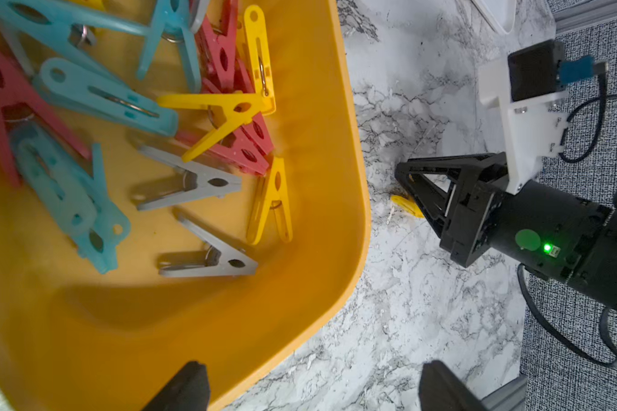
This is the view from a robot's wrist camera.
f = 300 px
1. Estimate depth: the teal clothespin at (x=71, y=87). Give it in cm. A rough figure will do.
~12 centimeters
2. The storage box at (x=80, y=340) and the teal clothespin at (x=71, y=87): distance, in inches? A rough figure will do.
~4 inches
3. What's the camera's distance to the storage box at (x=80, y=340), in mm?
~134 millimeters
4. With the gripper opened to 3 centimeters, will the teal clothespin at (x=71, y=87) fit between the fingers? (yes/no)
yes
